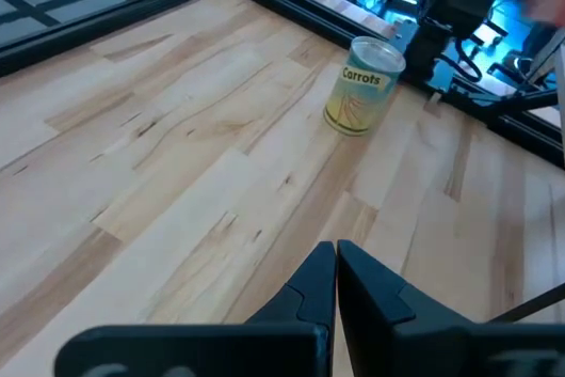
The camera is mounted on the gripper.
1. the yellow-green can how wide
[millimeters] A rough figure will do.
64 mm
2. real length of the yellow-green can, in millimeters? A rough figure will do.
116 mm
